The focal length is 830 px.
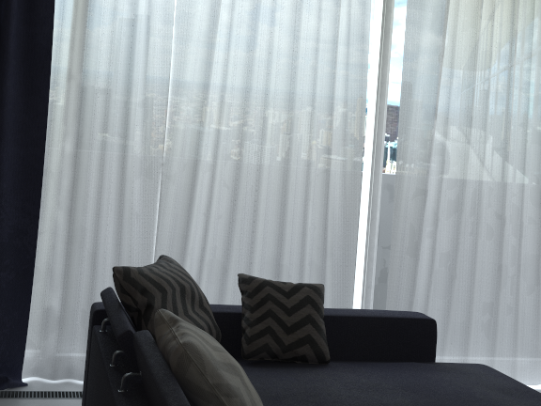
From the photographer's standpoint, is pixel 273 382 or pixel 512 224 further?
pixel 512 224

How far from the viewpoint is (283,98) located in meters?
4.47

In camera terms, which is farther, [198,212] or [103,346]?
[198,212]

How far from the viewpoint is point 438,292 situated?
4.77 meters

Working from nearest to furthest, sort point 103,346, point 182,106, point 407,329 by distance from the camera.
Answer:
point 103,346
point 407,329
point 182,106

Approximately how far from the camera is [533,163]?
4856mm

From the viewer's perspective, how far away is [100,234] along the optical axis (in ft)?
14.0

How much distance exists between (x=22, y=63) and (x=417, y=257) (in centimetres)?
234

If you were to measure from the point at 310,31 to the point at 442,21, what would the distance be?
751 mm

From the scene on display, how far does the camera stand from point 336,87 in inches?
180

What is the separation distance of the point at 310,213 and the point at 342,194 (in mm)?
208

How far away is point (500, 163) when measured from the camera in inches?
188

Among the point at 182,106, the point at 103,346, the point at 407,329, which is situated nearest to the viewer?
the point at 103,346

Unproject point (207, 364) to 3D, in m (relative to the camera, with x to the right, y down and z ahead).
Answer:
(-0.18, 0.44, 2.35)

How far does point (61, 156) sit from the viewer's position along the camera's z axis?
4220 mm

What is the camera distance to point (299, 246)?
456 cm

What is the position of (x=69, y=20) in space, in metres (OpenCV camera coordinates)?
(-1.03, -0.93, 4.16)

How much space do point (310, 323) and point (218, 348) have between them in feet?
4.19

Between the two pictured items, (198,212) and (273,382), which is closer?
(273,382)

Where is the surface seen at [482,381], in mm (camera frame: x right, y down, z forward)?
(923, 768, 3746)

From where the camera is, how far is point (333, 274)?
4.65m

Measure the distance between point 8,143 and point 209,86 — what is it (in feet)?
3.44

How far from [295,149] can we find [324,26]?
2.30 ft
